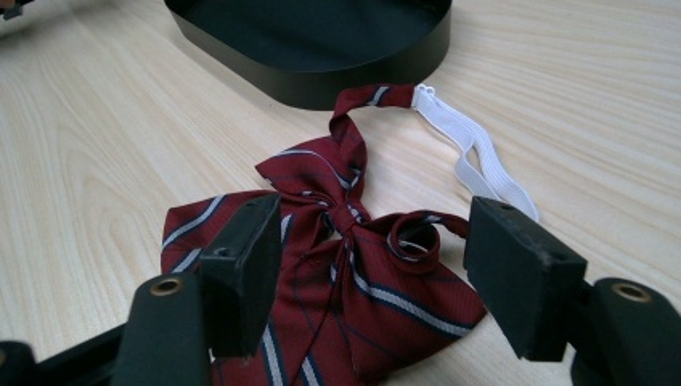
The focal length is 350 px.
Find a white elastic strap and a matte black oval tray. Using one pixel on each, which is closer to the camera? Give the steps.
White elastic strap: pixel (490, 182), depth ≈ 16.8 cm
Matte black oval tray: pixel (309, 47), depth ≈ 27.7 cm
Depths: 16.8 < 27.7
Closer: white elastic strap
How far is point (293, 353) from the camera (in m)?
0.136
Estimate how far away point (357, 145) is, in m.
0.184
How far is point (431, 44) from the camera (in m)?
0.212
